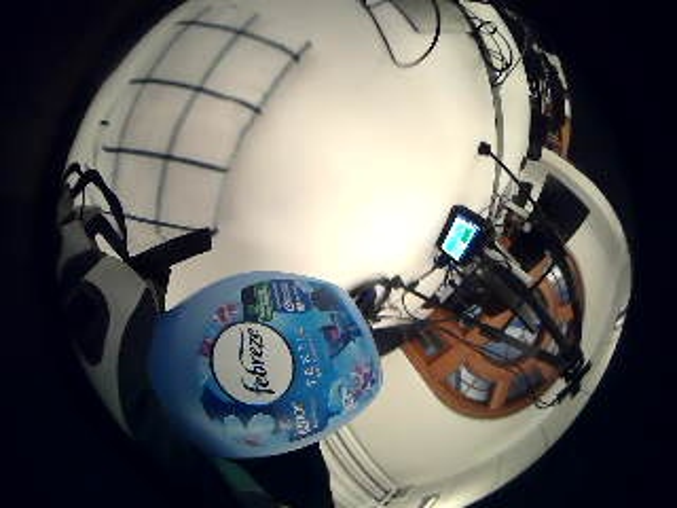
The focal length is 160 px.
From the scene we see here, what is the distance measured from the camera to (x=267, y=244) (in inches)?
7.32

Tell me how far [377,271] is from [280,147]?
26.5 centimetres

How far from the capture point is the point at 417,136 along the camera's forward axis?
19.8 cm

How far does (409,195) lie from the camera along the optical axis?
25.5 centimetres

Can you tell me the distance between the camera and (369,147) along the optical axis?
179 millimetres

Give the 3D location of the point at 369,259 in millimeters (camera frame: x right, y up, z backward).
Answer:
(45, -26, -282)

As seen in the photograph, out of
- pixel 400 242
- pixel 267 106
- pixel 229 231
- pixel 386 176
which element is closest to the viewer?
pixel 267 106

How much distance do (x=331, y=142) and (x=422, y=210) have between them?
21.9 cm

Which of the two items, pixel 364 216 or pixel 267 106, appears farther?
pixel 364 216

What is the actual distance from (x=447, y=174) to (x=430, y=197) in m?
0.067

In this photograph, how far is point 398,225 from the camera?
27.9 cm

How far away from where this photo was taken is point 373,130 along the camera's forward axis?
0.168 meters

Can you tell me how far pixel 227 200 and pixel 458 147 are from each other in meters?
0.402

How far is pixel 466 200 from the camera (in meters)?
0.358

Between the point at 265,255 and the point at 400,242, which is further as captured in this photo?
the point at 400,242

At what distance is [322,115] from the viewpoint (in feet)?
0.445

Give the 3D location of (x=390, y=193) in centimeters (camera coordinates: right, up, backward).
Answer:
(7.2, 7.9, -23.5)

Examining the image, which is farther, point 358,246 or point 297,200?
point 358,246

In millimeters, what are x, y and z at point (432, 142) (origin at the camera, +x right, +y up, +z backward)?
(149, 171, -216)

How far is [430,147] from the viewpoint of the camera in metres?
0.219

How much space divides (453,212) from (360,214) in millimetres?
271

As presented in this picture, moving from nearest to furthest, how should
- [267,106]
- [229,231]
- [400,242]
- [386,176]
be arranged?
[267,106] < [229,231] < [386,176] < [400,242]

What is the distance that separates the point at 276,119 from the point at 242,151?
0.045m
